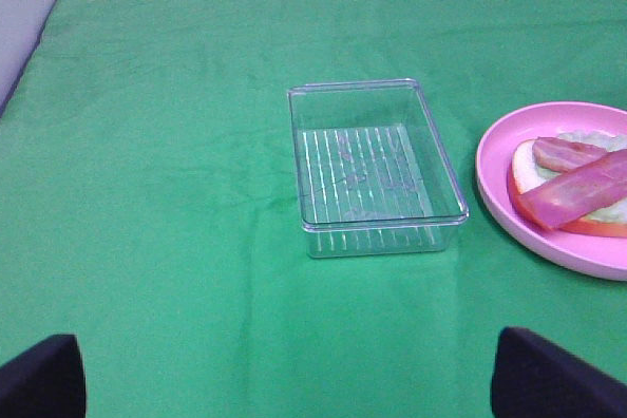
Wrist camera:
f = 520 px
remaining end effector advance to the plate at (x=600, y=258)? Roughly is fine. 29 cm
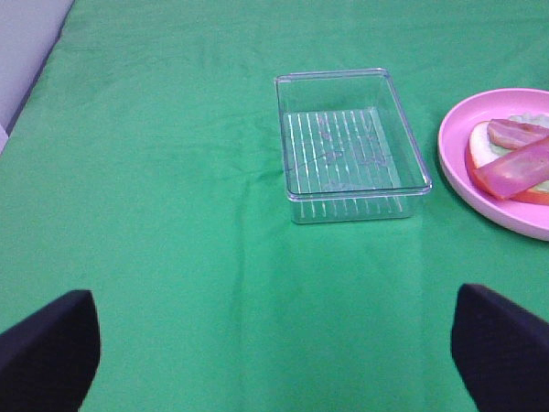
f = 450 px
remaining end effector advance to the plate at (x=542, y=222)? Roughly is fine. 30 cm
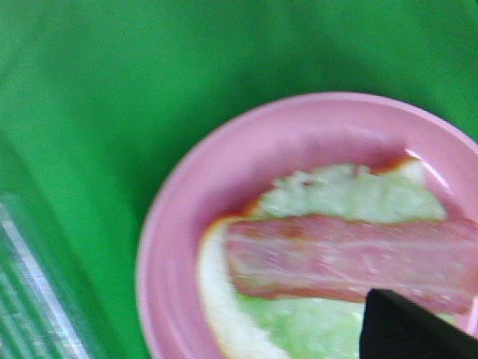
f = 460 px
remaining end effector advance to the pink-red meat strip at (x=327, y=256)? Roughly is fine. 11 cm
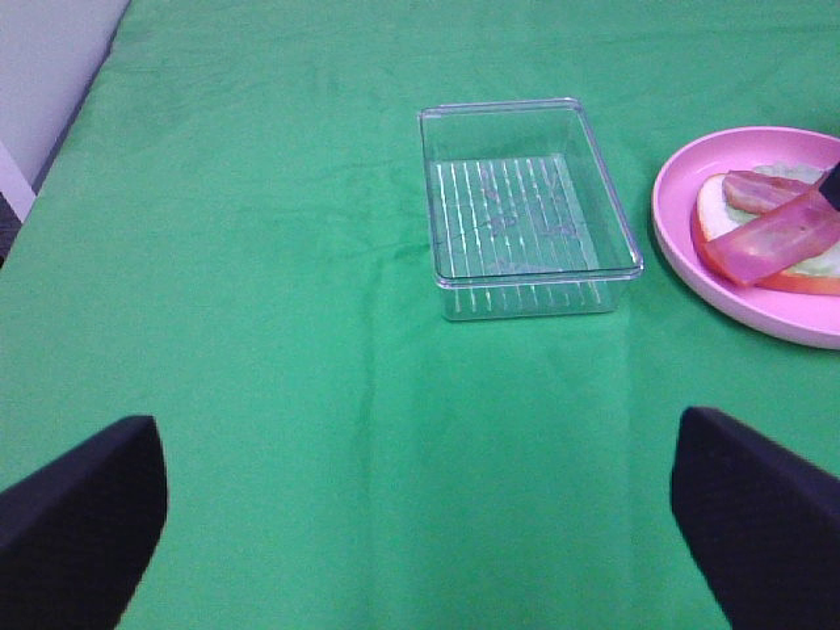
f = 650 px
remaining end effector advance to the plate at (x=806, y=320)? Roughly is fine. 29 cm
